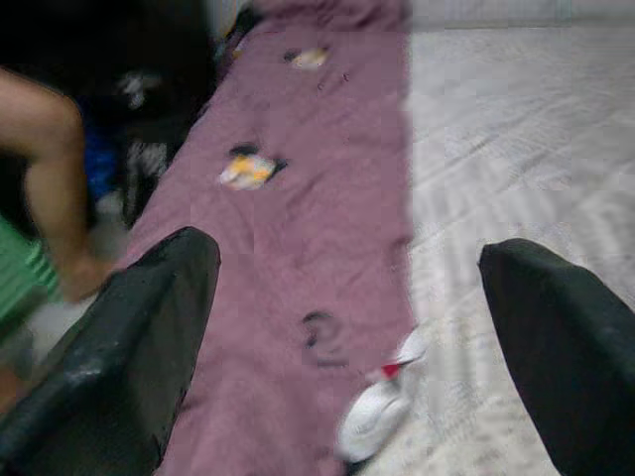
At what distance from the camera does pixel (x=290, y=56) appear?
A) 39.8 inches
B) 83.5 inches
A) 39.8 inches
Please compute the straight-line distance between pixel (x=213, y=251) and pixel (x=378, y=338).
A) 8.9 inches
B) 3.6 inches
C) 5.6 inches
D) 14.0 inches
D) 14.0 inches
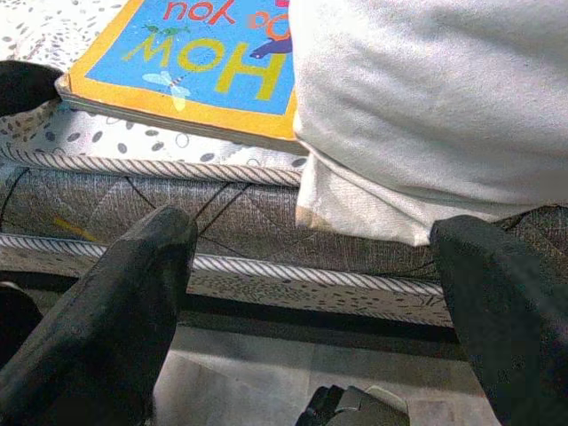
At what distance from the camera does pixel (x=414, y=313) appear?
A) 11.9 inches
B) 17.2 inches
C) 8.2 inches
A) 11.9 inches
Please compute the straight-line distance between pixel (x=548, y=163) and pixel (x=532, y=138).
0.5 inches
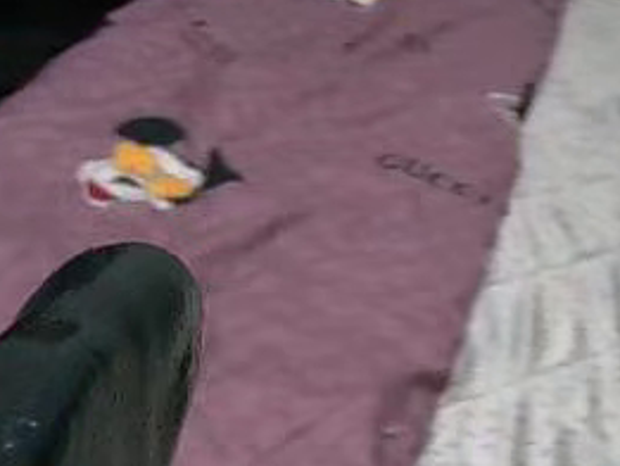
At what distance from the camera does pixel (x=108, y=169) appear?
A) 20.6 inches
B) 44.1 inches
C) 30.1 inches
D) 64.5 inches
C) 30.1 inches
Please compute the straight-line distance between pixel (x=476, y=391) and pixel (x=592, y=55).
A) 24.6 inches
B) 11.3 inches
A) 24.6 inches
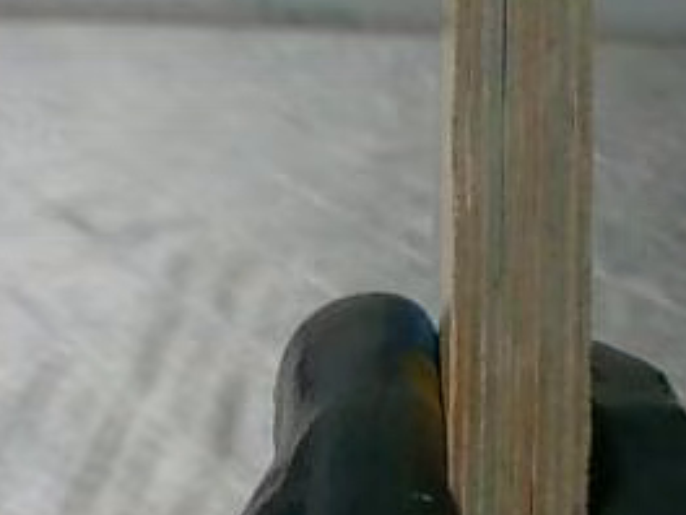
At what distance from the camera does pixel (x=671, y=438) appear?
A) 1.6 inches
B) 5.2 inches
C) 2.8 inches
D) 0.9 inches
C) 2.8 inches
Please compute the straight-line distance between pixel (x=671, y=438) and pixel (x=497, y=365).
0.6 inches
